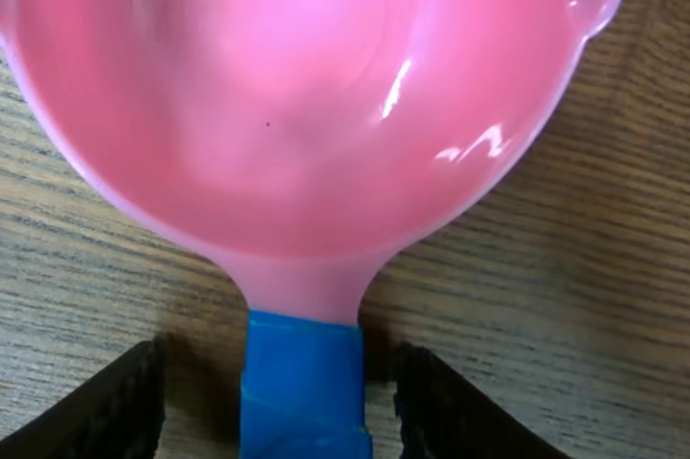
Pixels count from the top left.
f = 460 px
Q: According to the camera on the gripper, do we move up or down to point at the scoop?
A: up
